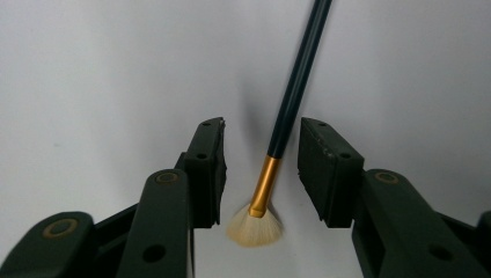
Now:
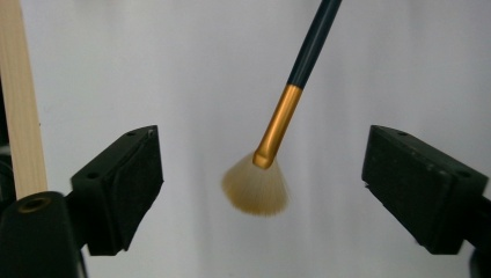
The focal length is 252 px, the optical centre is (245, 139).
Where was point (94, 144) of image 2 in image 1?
out of view
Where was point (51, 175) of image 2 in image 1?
out of view
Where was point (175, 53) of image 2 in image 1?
out of view
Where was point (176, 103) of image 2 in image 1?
out of view
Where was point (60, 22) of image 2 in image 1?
out of view
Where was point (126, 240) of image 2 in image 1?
on the gripper
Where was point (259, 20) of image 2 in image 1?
out of view
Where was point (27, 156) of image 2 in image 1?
out of view
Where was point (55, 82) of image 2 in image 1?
out of view
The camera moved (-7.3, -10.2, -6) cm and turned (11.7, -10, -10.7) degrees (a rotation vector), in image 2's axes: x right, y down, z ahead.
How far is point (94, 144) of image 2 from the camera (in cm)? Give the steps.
Same point in image 1: out of view, so can't triangulate
Estimated depth ≈ 26.2 cm
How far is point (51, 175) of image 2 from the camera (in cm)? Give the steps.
Same point in image 1: out of view, so can't triangulate
Estimated depth ≈ 28.9 cm
